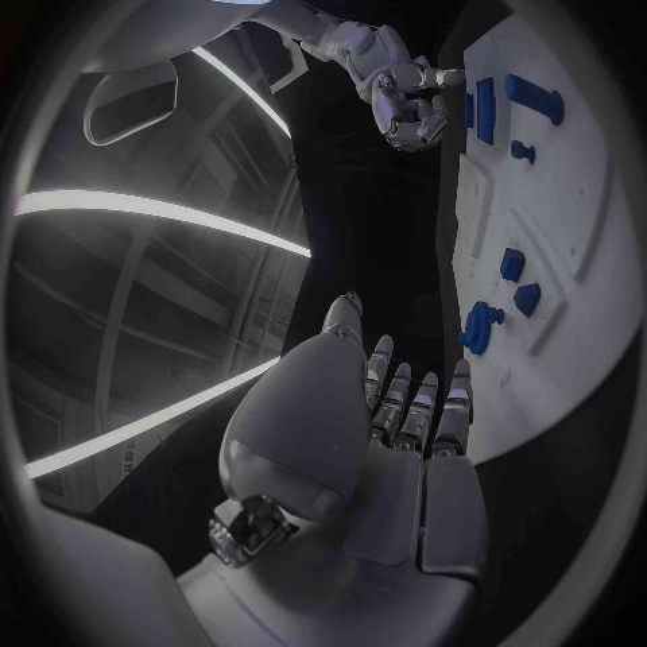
A string stretched from pixel (196, 243) to pixel (481, 306) would measure 8.2 ft.
The distance from the camera to pixel (209, 306) is 6.8 ft.
Of pixel (481, 306) and pixel (188, 177), nearest the camera position is pixel (481, 306).
Seen from the camera, pixel (467, 274) lies at a depth of 0.9 ft.
From the lens, pixel (214, 306) is about 7.0 ft away.
